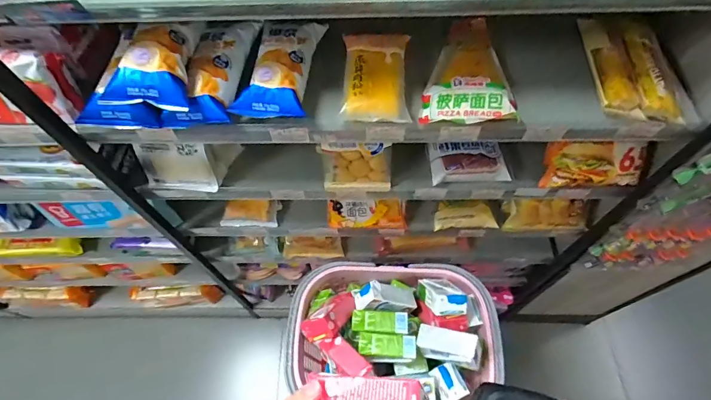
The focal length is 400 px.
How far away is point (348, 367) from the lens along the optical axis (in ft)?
2.33

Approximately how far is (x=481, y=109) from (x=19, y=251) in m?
1.21

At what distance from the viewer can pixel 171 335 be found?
1563mm

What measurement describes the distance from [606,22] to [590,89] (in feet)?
0.43

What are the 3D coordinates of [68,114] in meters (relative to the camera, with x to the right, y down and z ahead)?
(-0.417, -0.125, 0.580)

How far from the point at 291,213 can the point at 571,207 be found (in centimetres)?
58.9

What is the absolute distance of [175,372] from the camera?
5.141ft

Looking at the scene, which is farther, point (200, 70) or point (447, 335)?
point (447, 335)

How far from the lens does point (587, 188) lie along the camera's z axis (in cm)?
70.2

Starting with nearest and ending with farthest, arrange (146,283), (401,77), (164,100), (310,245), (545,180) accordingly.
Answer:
(164,100) < (401,77) < (545,180) < (310,245) < (146,283)

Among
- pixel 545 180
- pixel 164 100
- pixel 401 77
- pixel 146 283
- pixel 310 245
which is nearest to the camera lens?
pixel 164 100

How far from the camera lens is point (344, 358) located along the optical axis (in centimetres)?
72.4

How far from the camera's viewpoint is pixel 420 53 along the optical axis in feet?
2.10

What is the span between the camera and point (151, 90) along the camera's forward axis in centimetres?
51.9

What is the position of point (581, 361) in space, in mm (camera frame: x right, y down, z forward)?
(804, 576, 1425)

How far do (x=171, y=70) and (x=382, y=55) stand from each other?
29.0cm

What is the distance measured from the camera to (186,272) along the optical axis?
124.2 cm

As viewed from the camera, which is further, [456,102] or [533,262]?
[533,262]

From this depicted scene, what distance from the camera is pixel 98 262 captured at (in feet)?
3.76

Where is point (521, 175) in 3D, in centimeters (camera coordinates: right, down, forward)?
(31.7, -4.6, 76.3)

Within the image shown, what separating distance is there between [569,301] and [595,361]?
0.41 m

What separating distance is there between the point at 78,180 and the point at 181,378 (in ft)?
3.80
